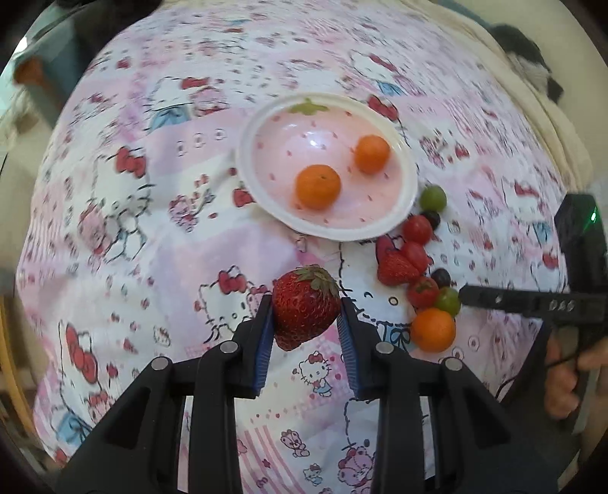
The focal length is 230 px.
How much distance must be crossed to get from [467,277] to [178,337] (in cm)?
29.8

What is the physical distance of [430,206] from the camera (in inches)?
9.26

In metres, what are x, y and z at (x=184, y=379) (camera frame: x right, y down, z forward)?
(-0.041, 0.045, 0.061)

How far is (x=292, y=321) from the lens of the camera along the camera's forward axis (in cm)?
10.2

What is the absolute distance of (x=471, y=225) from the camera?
0.238 meters

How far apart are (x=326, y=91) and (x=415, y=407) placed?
0.337m

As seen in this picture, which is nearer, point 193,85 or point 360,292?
point 360,292

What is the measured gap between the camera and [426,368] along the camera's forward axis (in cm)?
6.4

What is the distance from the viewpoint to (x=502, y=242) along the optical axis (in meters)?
0.236

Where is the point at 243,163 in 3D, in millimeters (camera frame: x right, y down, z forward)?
(-59, -77, 208)

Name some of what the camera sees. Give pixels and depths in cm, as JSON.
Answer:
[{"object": "pink-and-white cartoon-print cloth", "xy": [151, 227], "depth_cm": 18.9}, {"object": "pink plate", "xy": [247, 152], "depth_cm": 21.7}, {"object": "red strawberry", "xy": [304, 310], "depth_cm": 10.1}]

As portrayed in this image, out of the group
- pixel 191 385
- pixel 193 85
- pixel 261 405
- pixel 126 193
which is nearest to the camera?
pixel 191 385

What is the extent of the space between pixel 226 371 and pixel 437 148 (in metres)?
0.356

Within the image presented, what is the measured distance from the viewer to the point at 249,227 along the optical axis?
0.197 metres

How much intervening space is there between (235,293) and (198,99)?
0.755 ft

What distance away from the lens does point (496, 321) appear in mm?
197

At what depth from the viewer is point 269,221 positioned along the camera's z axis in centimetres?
20.3

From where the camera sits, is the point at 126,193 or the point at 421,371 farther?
the point at 126,193
